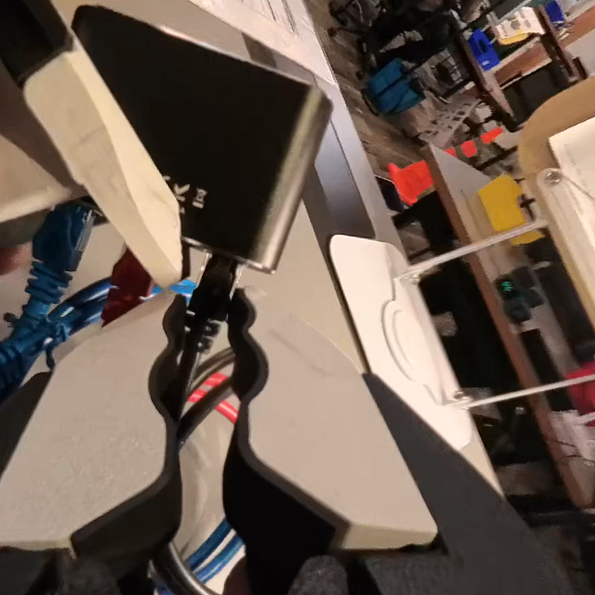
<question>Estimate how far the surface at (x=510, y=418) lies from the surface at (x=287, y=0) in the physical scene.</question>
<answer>140.5cm.</answer>
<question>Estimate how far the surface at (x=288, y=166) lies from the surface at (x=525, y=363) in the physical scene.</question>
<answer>156.5cm.</answer>
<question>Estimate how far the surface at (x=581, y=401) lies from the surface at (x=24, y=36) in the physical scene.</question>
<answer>185.8cm.</answer>
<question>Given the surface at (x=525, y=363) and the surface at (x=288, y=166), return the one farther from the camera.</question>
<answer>The surface at (x=525, y=363).</answer>
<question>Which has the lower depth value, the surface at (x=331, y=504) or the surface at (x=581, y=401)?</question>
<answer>The surface at (x=331, y=504).</answer>
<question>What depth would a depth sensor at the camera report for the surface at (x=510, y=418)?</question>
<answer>157.8cm.</answer>
